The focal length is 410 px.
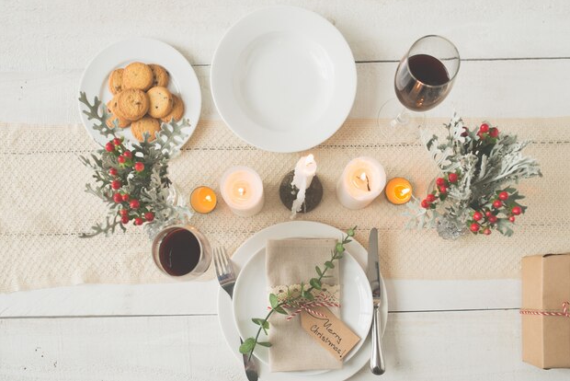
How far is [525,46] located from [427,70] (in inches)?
13.0

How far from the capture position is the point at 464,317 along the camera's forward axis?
0.89 metres

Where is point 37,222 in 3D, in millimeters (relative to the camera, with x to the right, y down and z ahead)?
(-543, 69, 898)

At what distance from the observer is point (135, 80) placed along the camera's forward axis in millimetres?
864

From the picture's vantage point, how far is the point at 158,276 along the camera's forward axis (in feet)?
2.91

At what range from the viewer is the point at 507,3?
37.3 inches

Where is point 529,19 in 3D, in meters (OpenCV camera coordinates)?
(0.56, -0.39, 0.95)

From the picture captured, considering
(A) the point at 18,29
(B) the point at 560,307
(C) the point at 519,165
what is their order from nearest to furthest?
1. (C) the point at 519,165
2. (B) the point at 560,307
3. (A) the point at 18,29

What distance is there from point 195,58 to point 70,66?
0.95 feet

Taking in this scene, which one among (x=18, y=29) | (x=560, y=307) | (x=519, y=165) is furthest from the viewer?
(x=18, y=29)

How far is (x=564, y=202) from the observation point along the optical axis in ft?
2.94

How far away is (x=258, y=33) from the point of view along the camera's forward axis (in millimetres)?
894

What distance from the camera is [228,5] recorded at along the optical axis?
3.12 feet

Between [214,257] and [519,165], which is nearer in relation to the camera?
[519,165]

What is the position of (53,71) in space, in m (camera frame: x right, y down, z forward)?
(-0.53, -0.27, 0.94)

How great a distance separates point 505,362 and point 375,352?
308 millimetres

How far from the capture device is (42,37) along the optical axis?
3.09 ft

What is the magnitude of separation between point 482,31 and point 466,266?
1.76 feet

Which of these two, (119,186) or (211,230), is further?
(211,230)

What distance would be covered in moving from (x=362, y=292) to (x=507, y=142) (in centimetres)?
39

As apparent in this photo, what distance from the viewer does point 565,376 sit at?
885 millimetres

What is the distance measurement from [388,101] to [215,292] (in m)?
0.57

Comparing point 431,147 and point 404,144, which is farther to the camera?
point 404,144
